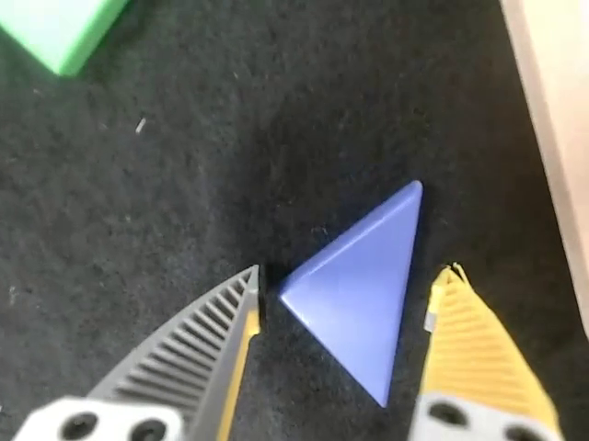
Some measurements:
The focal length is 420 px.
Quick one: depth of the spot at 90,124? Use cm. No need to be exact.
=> 11 cm.
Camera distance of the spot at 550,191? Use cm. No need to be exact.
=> 11 cm.
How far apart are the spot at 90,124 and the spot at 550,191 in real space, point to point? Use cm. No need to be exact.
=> 12 cm.
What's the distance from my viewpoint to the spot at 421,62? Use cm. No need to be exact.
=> 10 cm.
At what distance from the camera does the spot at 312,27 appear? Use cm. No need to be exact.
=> 10 cm.
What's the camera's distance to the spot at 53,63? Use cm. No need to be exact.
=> 10 cm.
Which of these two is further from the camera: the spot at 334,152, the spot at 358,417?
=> The spot at 358,417.
